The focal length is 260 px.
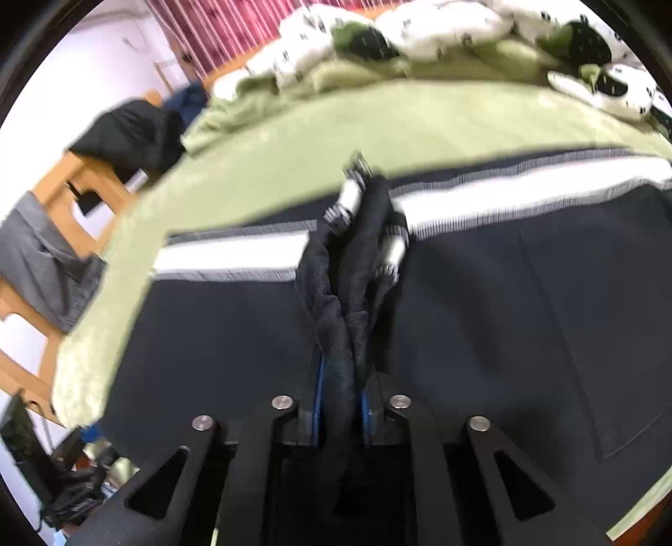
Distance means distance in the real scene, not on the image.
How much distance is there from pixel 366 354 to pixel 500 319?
0.241ft

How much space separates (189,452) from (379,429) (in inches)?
2.23

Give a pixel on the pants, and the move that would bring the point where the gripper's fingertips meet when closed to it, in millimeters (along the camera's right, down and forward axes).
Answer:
[525, 315], offset (97, -21, -18)

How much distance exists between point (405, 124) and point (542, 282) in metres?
0.299

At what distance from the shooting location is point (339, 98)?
0.506 meters

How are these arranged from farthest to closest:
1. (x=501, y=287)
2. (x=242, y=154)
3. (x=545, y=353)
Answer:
(x=242, y=154), (x=501, y=287), (x=545, y=353)

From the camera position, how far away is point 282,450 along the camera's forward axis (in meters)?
0.064

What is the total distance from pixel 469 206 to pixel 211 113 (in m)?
0.855

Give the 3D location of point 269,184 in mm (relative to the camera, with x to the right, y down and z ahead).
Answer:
(-96, -137, 320)

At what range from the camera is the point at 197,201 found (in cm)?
40.5

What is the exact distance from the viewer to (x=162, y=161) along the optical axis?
71.0cm

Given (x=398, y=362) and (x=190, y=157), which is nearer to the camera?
(x=398, y=362)

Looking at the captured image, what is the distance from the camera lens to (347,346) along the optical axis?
0.346ft

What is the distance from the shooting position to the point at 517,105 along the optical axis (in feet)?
0.900

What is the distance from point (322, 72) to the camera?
50.4 cm

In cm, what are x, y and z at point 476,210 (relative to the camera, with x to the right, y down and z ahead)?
(8.9, -5.0, 14.9)

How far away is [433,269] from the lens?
14.3cm

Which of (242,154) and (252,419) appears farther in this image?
(242,154)
